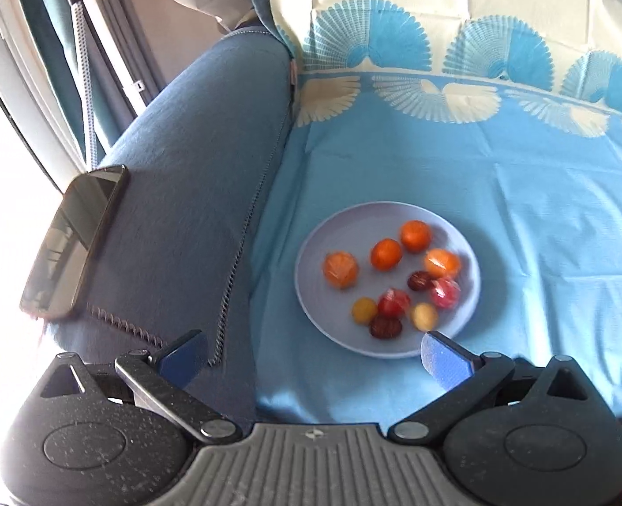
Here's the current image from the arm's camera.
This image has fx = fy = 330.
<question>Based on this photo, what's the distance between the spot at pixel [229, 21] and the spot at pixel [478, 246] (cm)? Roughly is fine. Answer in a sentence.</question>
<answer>The actual distance between the spot at pixel [229, 21] and the spot at pixel [478, 246] is close to 66cm.</answer>
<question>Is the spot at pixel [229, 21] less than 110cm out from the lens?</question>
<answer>Yes.</answer>
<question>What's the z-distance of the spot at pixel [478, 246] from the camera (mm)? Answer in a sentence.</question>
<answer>Along the camera's viewing axis, the spot at pixel [478, 246] is 361mm out.</answer>
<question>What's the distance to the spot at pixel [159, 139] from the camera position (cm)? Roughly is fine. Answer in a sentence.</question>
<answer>The camera is separated from the spot at pixel [159, 139] by 32cm.</answer>
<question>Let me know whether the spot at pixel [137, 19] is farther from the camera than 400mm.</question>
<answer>Yes.</answer>
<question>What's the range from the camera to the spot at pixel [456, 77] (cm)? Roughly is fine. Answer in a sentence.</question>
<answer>In this image, the depth of the spot at pixel [456, 77] is roughly 56cm.</answer>
